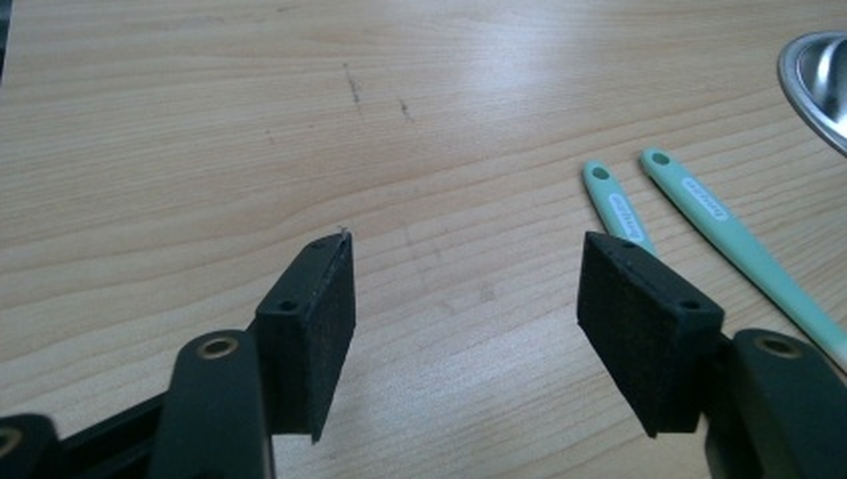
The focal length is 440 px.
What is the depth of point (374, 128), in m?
0.200
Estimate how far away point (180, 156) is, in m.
0.182
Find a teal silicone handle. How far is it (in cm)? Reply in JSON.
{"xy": [612, 204], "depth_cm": 18.1}
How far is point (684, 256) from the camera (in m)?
0.179
